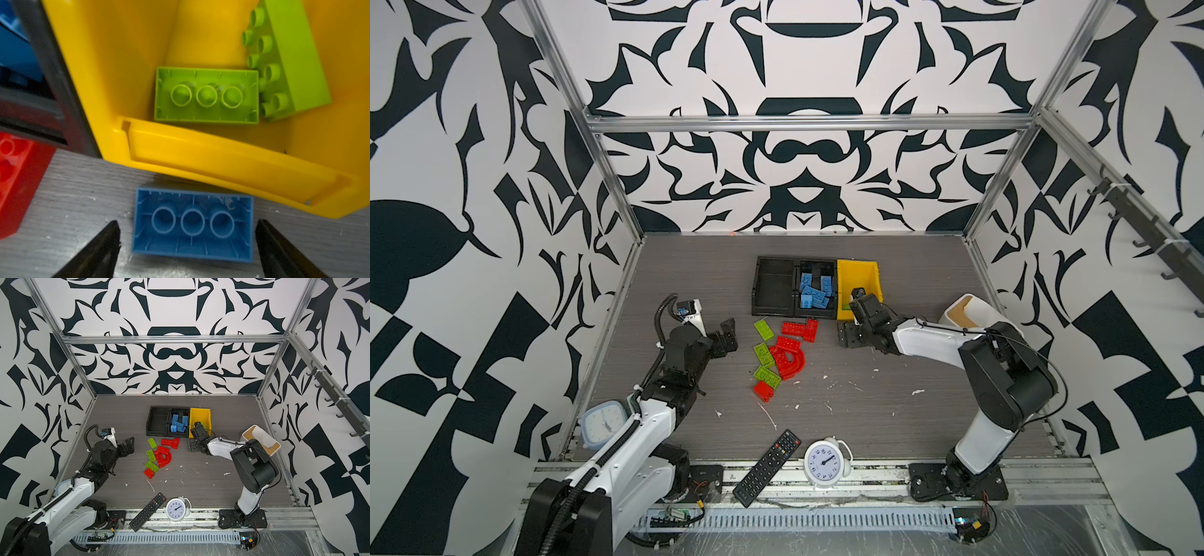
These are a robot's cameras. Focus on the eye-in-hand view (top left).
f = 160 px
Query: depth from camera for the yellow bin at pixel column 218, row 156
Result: 2.8 in from the camera.
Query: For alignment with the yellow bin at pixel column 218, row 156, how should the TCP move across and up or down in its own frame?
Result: 0.5 in right and 1.9 in up in the end effector's frame.
